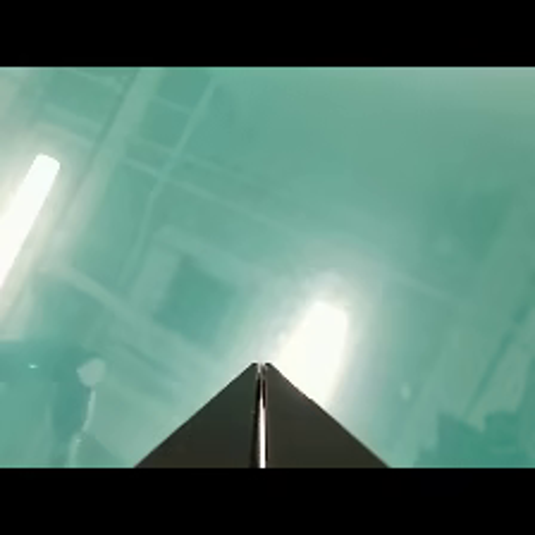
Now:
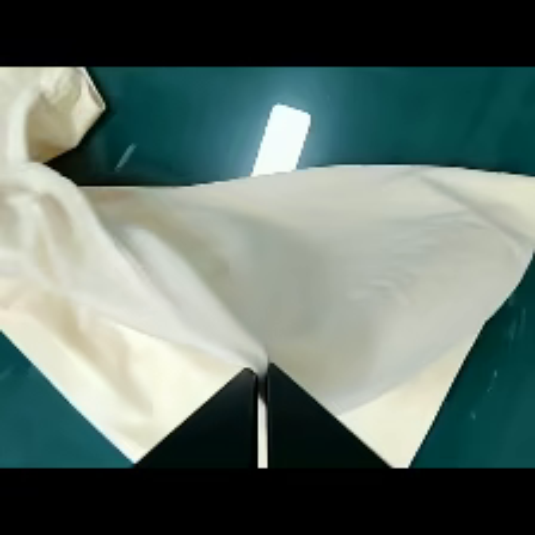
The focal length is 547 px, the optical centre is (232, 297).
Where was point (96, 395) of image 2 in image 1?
out of view
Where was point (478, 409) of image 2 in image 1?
out of view
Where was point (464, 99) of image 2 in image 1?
out of view
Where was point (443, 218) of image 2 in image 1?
out of view
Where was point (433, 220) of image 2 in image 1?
out of view
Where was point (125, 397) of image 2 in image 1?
out of view
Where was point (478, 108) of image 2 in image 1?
out of view
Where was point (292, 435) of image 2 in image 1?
on the gripper
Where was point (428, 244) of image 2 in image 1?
out of view
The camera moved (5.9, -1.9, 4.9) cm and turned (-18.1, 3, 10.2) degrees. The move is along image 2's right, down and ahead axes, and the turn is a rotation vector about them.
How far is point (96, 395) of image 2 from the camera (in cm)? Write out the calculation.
In image 1: out of view, so can't triangulate
Estimated depth ≈ 37.0 cm
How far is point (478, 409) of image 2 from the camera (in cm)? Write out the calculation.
In image 1: out of view, so can't triangulate
Estimated depth ≈ 34.4 cm
